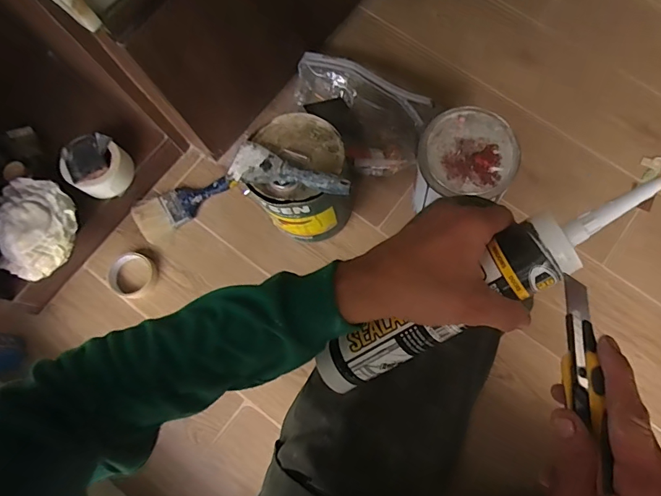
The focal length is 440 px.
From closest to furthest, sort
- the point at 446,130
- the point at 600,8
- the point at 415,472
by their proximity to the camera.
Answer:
the point at 415,472, the point at 446,130, the point at 600,8

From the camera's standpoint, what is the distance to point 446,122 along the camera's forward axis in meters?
0.700

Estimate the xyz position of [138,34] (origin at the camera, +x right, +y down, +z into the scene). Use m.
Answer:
(-0.254, -0.288, 0.642)

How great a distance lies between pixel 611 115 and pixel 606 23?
22.7cm

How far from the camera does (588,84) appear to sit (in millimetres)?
932

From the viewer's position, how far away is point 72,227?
2.728 feet

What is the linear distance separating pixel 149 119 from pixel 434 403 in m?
0.773

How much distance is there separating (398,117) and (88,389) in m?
0.788

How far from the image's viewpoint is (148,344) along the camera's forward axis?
29.8 cm

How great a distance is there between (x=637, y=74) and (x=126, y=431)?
1.118 metres

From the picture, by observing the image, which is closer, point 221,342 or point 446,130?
point 221,342

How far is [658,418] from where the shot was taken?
0.731m

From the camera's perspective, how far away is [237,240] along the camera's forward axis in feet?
3.093

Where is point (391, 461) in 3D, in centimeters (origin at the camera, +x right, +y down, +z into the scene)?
(5.6, 19.1, 38.2)

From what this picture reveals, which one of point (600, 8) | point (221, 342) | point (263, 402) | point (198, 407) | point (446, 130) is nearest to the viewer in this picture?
point (221, 342)

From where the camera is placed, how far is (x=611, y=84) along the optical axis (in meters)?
0.914

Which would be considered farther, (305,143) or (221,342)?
(305,143)

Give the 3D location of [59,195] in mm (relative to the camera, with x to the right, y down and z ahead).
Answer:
(-478, -93, 860)

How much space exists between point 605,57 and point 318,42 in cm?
64.6

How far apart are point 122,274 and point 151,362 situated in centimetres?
68.3

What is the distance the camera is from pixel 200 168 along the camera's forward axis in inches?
38.53

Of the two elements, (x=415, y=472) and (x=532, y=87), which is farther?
(x=532, y=87)

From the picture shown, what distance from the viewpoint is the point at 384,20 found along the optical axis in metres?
1.013
